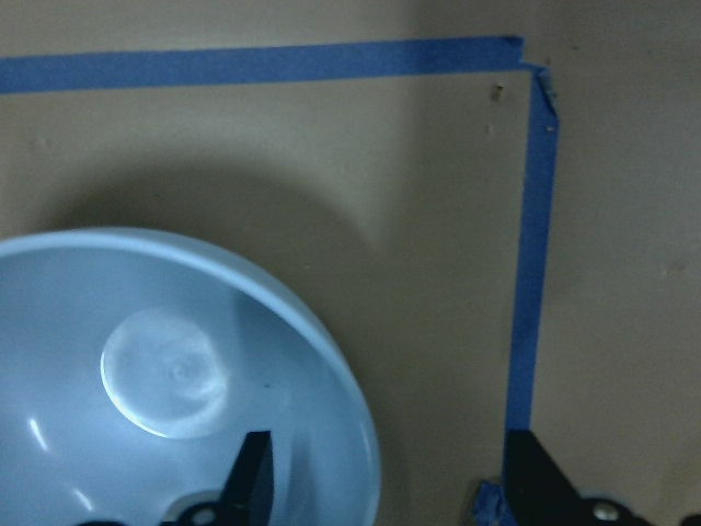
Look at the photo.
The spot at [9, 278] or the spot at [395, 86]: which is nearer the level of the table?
It's the spot at [395, 86].
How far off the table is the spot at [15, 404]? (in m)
It's 0.017m up.
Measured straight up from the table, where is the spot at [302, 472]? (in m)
It's 0.022m up.
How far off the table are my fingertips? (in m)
I'd estimate 0.032m.
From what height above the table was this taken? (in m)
The camera is at 0.164m.
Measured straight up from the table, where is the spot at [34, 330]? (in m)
Its height is 0.017m.
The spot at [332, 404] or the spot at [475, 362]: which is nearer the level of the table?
It's the spot at [475, 362].
